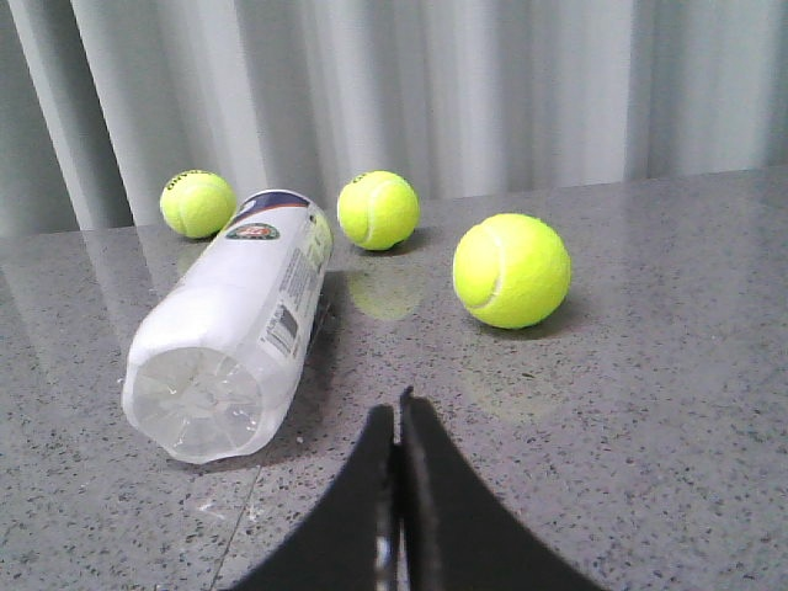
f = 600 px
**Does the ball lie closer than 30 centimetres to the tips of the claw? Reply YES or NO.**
YES

